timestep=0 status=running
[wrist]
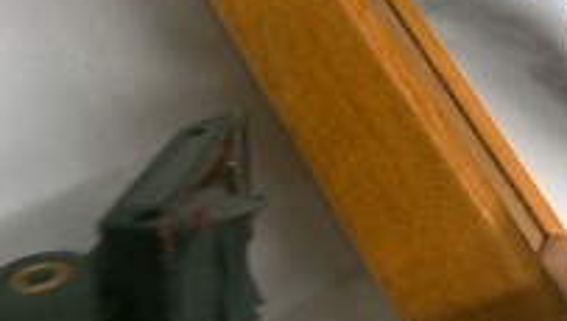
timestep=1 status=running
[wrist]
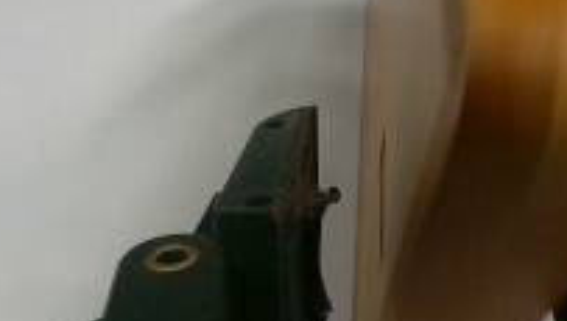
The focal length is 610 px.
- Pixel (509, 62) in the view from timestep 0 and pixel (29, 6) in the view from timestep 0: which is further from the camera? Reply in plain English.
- Pixel (509, 62) in the view from timestep 0 is farther.
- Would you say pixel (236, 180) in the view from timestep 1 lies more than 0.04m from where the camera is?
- yes
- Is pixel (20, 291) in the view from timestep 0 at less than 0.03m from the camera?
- no
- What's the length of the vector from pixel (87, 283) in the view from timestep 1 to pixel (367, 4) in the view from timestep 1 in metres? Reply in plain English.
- approx 0.138m
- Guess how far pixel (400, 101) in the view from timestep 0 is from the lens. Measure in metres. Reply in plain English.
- Approximately 0.092m.
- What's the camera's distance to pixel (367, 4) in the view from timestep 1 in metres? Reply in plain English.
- I'd estimate 0.229m.
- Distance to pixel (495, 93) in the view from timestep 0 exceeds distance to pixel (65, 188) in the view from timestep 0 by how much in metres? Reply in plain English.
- Pixel (495, 93) in the view from timestep 0 is 0.077m farther back.
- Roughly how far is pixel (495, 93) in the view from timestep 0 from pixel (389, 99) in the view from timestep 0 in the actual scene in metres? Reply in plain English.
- approx 0.159m
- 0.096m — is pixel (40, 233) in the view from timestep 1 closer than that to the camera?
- no
